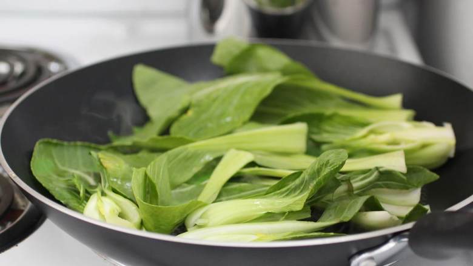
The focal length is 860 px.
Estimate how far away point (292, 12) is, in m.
0.596
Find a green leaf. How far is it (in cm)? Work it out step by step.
Pixel: (281, 62)
Edges: (216, 48), (399, 108)
Size in pixels = sqrt((399 - 216)**2 + (108 - 48)**2) = 193 px
Physical size ~ 12.0 cm
Depth = focal length * physical size / size in pixels = 860 * 12.0 / 193 = 53.5 cm
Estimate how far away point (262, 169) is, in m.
0.455
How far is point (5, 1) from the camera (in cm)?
68.6
